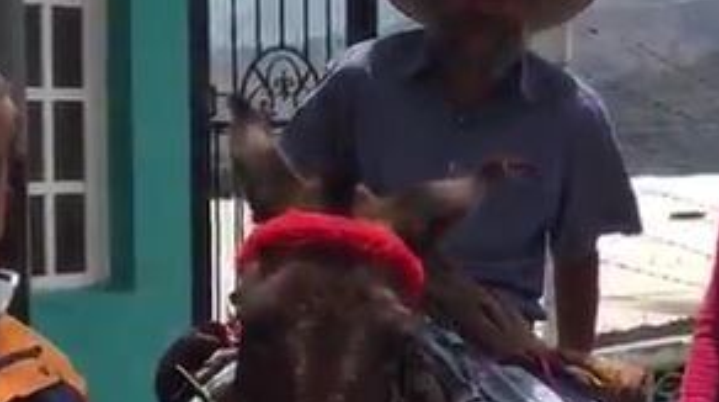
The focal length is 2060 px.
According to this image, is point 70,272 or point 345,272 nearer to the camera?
point 345,272

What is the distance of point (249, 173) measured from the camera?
4.10 meters

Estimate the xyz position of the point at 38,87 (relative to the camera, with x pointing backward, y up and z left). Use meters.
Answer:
(-8.05, 0.44, 1.26)

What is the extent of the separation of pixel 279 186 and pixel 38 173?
410cm

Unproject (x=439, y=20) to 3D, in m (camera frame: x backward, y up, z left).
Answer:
(-4.68, 0.41, -0.18)

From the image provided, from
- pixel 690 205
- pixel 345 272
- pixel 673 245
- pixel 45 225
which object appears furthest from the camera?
pixel 690 205

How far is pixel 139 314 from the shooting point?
328 inches

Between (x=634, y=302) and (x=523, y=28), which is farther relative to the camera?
(x=634, y=302)

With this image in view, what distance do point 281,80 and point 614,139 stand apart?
14.7 ft

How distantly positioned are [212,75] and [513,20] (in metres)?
4.39

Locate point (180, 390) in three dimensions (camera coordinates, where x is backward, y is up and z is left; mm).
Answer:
(-4317, -399, 376)

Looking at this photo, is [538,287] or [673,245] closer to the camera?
[538,287]

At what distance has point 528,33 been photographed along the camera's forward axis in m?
4.74

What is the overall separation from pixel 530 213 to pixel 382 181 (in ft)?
1.12

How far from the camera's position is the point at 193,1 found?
8663mm

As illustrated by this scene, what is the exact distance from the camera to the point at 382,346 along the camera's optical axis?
12.4 feet

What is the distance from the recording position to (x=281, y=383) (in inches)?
146

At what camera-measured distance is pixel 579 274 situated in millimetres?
4857

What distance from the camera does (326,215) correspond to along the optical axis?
12.9 feet

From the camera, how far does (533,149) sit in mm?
4565

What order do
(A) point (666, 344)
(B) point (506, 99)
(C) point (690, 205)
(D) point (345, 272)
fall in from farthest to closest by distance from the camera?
(C) point (690, 205), (A) point (666, 344), (B) point (506, 99), (D) point (345, 272)

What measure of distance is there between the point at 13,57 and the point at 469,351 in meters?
1.09

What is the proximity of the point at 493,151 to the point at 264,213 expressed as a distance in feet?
2.24
